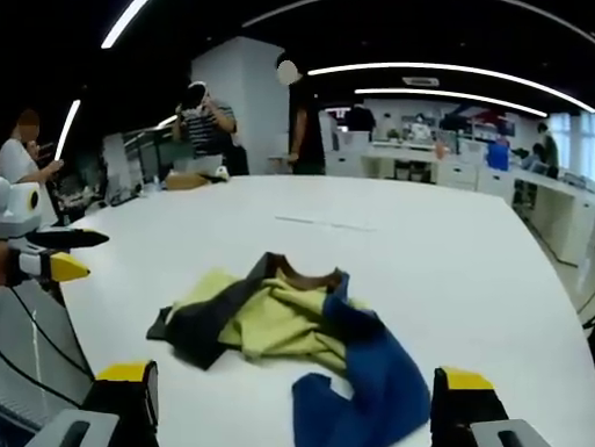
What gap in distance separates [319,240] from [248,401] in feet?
1.164

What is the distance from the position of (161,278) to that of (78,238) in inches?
8.46

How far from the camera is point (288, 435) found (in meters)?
0.155

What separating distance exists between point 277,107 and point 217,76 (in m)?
1.003

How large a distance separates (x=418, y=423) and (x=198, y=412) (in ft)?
0.690

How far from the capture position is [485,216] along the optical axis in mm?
571

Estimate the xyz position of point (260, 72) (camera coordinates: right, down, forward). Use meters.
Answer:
(-0.489, -2.123, 2.950)

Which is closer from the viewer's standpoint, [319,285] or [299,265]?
[319,285]

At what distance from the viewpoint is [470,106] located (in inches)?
148.93

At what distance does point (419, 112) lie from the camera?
444.6 centimetres

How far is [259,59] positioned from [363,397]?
12.221 ft

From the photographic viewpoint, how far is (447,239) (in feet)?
1.521

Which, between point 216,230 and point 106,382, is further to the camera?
point 216,230

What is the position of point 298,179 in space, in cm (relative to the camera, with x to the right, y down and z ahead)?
(0.6, -20.6, 113.7)

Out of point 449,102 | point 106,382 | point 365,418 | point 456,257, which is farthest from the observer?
point 449,102

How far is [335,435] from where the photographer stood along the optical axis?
13.9 centimetres

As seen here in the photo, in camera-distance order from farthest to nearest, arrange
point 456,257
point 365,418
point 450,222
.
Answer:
point 450,222 > point 456,257 > point 365,418

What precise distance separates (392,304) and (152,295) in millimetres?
396

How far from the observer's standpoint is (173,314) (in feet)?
0.897

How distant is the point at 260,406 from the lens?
0.186 metres

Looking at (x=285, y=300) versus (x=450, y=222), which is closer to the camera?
(x=285, y=300)

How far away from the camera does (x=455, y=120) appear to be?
4044mm

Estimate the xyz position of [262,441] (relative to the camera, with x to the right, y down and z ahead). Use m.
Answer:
(-0.029, 0.187, 0.149)
